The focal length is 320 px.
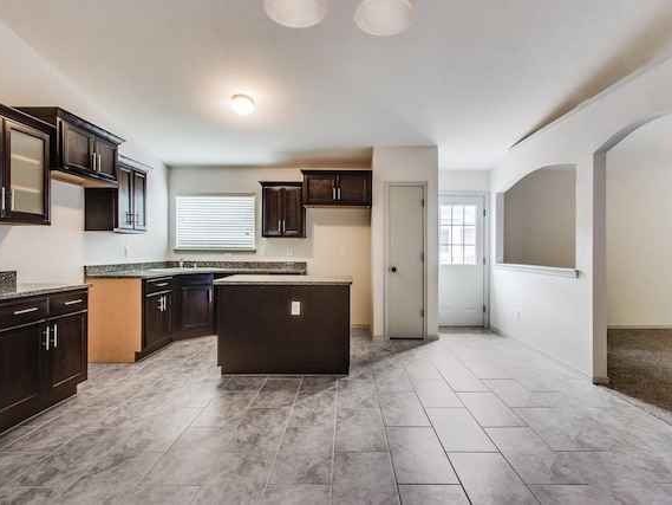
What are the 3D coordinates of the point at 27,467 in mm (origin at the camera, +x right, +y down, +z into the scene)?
(-1816, 1272, 1974)

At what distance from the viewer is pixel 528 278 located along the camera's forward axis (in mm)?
4139

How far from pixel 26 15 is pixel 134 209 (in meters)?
2.10

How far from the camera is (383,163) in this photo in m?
4.66

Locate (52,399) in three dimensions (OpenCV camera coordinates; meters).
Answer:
(-2.33, 1.21, 2.75)

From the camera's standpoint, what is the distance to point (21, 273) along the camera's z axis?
311cm

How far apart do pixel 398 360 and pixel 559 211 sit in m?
3.83

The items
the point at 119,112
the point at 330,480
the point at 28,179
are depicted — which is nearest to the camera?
the point at 330,480

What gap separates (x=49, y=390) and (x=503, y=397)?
3.81m

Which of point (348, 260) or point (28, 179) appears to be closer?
point (28, 179)

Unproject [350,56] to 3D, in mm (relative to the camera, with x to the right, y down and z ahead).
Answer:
(150, -1928, 3103)

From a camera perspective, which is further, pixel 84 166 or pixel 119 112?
pixel 119 112

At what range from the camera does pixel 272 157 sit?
522 centimetres

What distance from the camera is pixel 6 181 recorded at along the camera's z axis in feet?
8.28

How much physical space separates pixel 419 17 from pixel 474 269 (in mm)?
3912

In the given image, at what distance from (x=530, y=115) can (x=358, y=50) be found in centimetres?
227

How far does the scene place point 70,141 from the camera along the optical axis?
3118 mm

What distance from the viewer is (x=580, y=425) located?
2.27m

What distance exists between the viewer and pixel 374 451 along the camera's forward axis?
202cm

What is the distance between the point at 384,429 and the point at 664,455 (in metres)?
1.76

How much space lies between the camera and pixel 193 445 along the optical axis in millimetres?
2148

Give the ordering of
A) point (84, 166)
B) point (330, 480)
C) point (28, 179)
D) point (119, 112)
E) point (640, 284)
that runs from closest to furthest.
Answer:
1. point (330, 480)
2. point (28, 179)
3. point (84, 166)
4. point (119, 112)
5. point (640, 284)

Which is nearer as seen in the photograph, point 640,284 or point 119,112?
point 119,112
